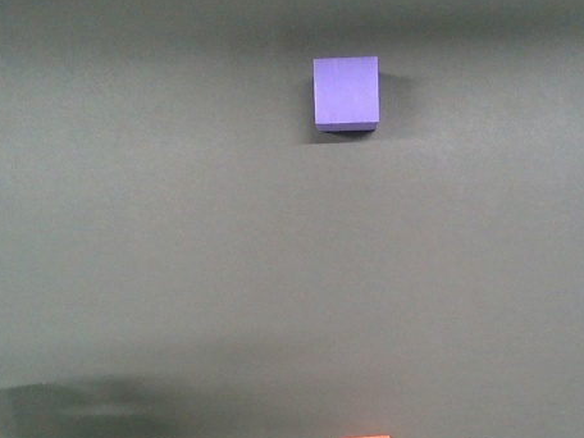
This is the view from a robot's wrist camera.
depth reading for the purple block	19 in
